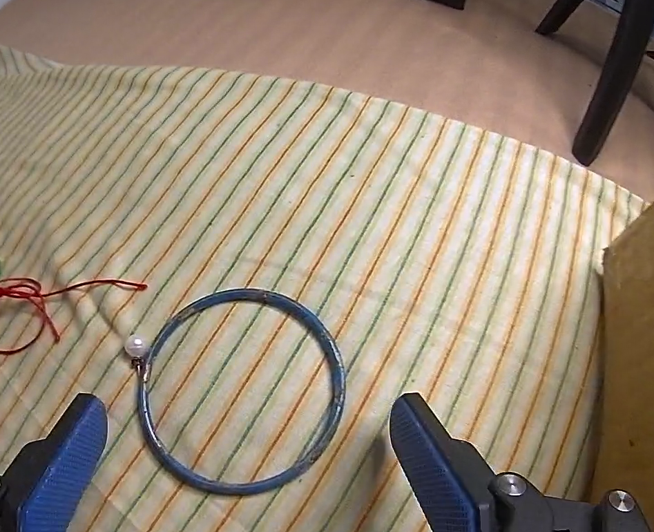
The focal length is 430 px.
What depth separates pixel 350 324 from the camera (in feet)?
0.477

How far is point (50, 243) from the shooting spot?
0.158 metres

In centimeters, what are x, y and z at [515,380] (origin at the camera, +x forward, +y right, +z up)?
(13.6, 6.8, -3.9)

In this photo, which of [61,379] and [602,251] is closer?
[61,379]

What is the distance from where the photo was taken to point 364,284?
0.152 metres

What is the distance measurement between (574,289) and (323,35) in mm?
193

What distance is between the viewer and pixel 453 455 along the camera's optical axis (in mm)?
85

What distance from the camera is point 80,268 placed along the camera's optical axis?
15.2 centimetres

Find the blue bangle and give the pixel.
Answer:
(242,392)

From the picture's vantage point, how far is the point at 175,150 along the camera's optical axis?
0.181 metres

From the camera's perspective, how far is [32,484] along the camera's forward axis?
6.0 cm

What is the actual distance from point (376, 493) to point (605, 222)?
154mm

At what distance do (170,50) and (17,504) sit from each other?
0.250m

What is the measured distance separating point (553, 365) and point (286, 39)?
8.58 inches

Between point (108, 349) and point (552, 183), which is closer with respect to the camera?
point (108, 349)

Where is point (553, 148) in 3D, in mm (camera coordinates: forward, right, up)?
(195, 121, 61)

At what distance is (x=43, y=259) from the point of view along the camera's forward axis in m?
0.155
